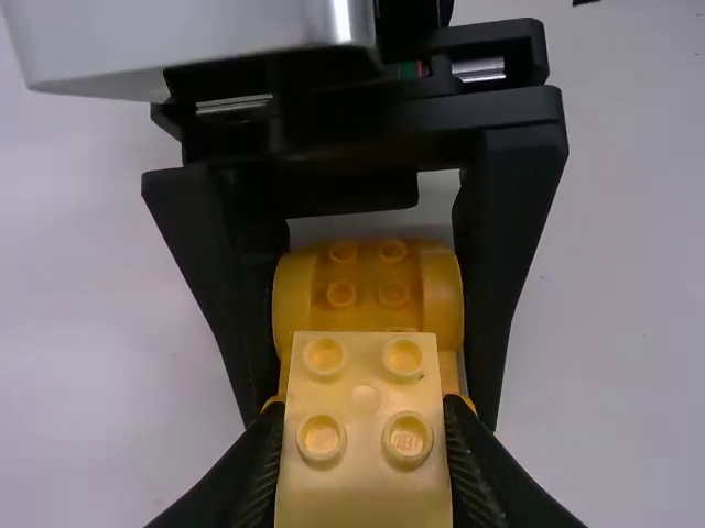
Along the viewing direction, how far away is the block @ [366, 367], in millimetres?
About 94 mm.

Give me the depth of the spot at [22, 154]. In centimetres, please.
About 21.1 cm.

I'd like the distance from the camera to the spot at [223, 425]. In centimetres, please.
About 13.6 cm.

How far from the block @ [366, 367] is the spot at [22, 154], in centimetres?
About 22.0 cm.

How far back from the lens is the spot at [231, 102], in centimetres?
About 10.3 cm.

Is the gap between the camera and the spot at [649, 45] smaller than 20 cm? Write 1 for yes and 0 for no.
0

